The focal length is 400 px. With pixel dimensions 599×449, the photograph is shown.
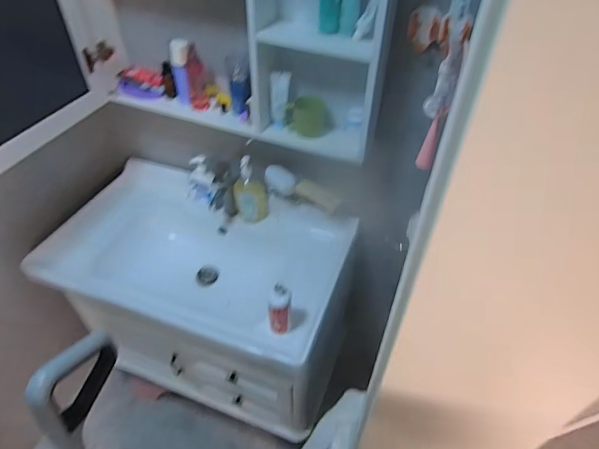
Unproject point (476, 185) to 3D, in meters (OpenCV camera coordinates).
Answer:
(0.322, -0.071, 0.715)

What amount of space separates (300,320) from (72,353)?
560mm

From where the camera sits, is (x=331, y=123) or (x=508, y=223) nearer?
(x=508, y=223)

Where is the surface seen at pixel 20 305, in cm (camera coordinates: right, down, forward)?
(-99.6, 28.7, 152.3)

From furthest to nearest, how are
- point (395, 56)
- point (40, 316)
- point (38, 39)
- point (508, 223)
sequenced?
point (40, 316) > point (38, 39) > point (395, 56) > point (508, 223)

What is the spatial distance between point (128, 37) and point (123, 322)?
874mm

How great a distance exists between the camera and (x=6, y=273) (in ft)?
4.694

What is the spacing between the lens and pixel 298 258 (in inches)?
52.58

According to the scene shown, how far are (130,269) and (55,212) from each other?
404mm

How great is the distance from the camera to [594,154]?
0.554m

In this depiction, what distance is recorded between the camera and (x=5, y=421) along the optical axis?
1666mm

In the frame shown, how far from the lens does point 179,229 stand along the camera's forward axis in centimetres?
133.7

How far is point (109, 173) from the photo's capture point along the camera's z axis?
1.539 metres

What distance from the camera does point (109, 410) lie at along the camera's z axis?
175.7 cm

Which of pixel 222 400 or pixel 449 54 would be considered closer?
pixel 449 54

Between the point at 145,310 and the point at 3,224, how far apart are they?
52.2 centimetres

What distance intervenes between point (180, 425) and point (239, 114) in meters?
1.312

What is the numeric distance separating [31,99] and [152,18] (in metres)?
0.378

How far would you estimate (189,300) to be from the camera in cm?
136.3

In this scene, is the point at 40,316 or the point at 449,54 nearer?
the point at 449,54

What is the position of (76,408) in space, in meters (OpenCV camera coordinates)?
(-0.363, 0.299, 0.702)

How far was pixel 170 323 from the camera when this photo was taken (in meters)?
1.362

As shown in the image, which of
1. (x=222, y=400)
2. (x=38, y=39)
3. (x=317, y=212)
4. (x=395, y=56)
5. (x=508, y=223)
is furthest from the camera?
(x=222, y=400)
